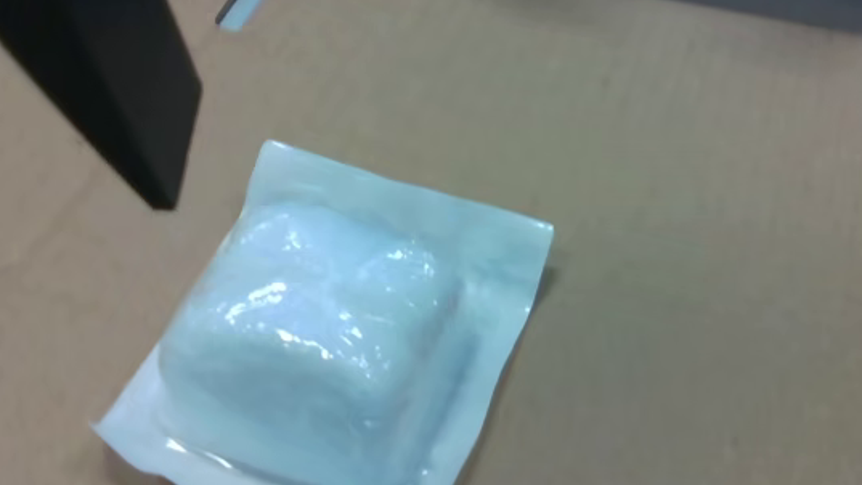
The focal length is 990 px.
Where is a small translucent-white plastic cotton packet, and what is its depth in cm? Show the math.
Location: (312, 394)
Opposite edges: (192, 288), (485, 413)
Apparent size = √((485 − 192)² + (413 − 288)²) = 319 px
True size ≈ 6.4 cm
Depth = focal length × true size / apparent size = 990 × 6.4 / 319 = 19.9 cm
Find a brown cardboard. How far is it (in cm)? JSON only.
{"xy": [758, 391], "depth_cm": 21.6}
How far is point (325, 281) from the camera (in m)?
0.190
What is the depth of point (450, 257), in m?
0.225
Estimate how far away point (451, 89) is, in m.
0.272
